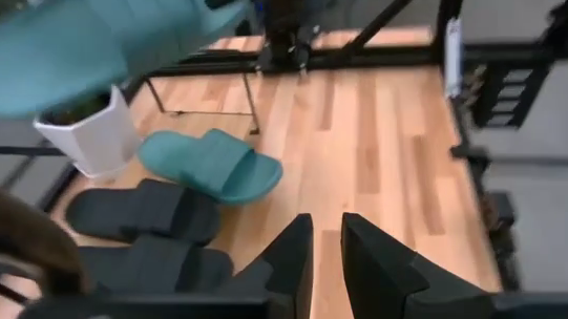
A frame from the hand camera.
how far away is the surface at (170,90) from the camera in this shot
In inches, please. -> Estimated at 34.0 in.
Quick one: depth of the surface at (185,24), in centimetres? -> The surface at (185,24) sits about 32.1 cm away.
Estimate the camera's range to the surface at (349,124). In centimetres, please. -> Estimated at 68.3 cm.
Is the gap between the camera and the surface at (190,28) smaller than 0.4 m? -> yes
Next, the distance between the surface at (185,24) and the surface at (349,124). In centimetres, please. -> 42.8 cm or so.
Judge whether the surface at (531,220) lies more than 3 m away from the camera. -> no
